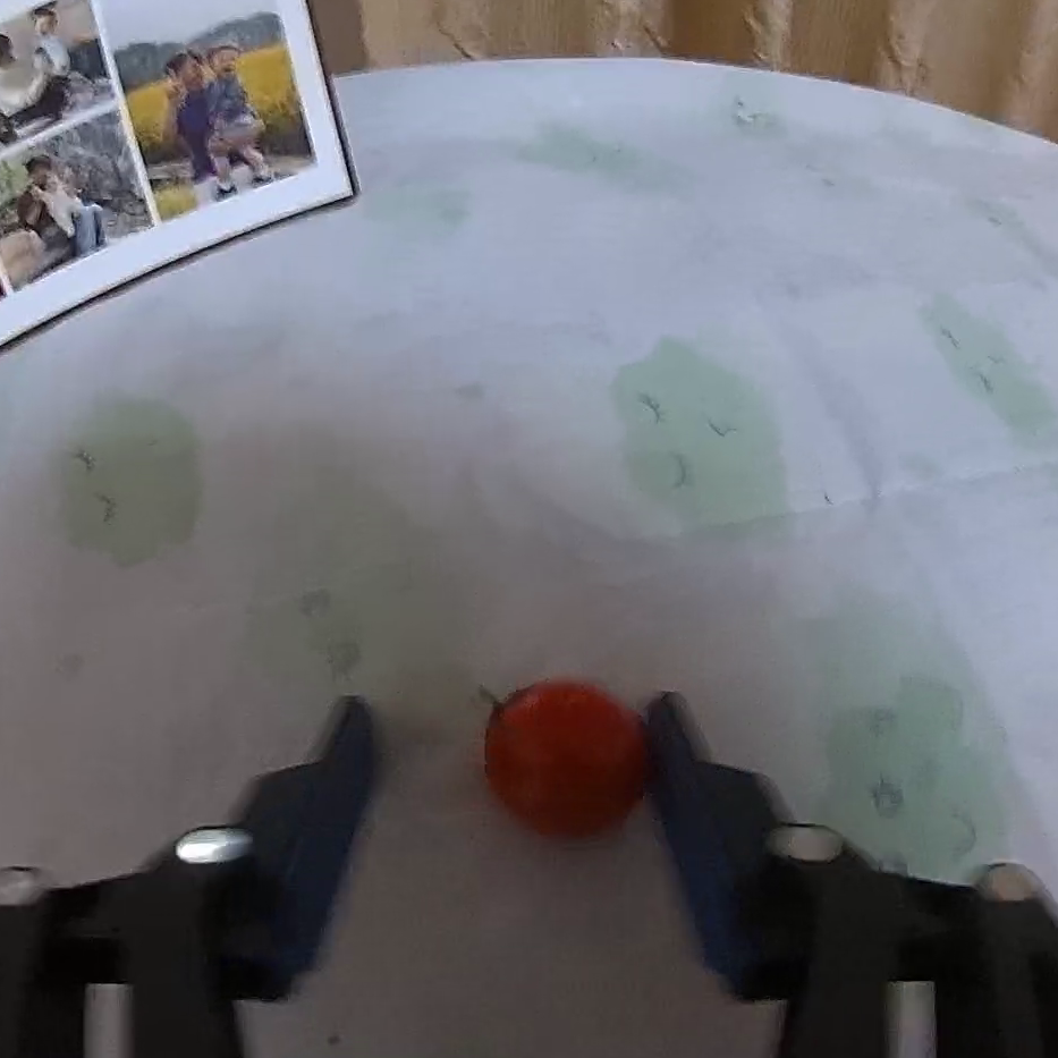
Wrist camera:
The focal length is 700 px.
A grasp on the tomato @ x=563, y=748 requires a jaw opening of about 2.6 cm.
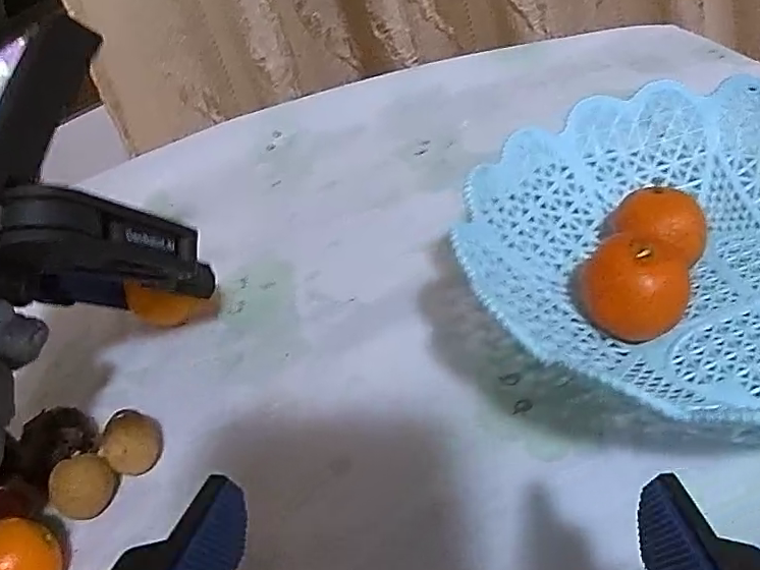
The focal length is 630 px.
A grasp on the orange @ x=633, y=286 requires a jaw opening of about 3.9 cm.
